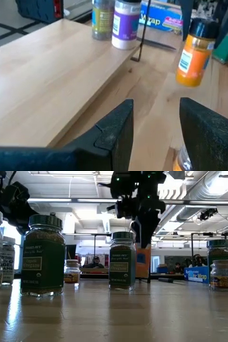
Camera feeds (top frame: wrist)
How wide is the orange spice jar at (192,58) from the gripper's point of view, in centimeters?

Around 4.6 cm, I'd say.

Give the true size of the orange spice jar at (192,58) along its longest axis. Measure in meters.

around 0.114 m

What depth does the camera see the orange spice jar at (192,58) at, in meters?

I'd estimate 0.334 m.

